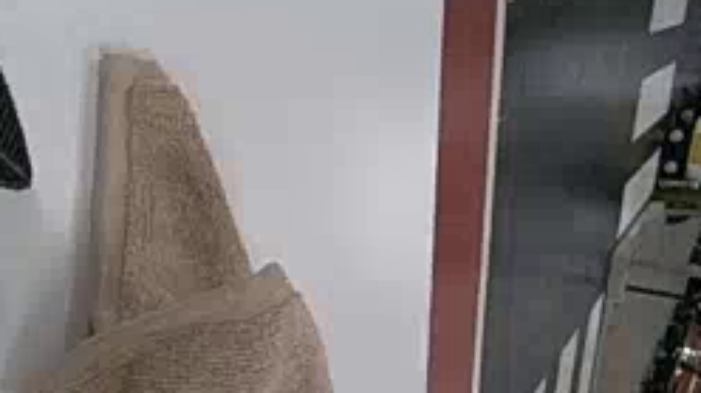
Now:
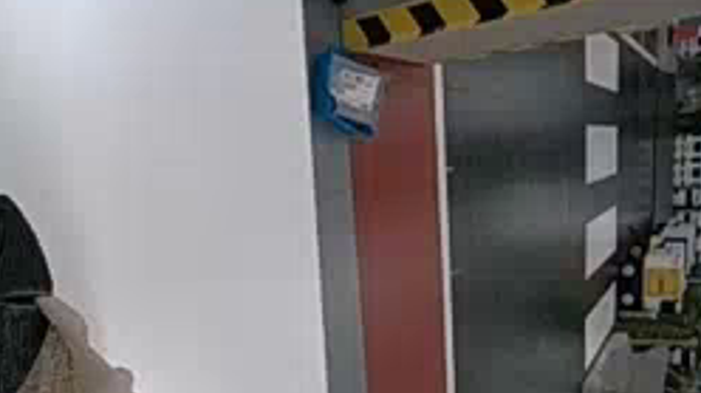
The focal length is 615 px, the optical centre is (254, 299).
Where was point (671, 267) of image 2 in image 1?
out of view
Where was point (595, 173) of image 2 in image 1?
[660, 21]
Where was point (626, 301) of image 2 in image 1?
[668, 168]
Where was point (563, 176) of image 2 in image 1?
[625, 22]
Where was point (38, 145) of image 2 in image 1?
out of view
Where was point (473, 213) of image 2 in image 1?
[528, 54]
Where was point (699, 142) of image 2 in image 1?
out of view
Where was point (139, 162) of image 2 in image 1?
out of view
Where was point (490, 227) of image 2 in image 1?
[544, 73]
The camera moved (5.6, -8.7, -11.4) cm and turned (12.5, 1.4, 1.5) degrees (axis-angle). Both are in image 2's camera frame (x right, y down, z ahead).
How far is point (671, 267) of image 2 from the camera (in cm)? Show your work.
Same point in image 1: out of view, so can't triangulate
Estimated depth: about 743.0 cm
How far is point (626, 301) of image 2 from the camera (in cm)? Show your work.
Same point in image 1: (668, 168)
Lens distortion: small
Without the rotation = (668, 168) rotated by (-12.5, -1.4, -1.5) degrees = (635, 295)
Parallax in x = 635 - 626 = 9 px, too small to triangulate
Estimated depth: about 796.1 cm
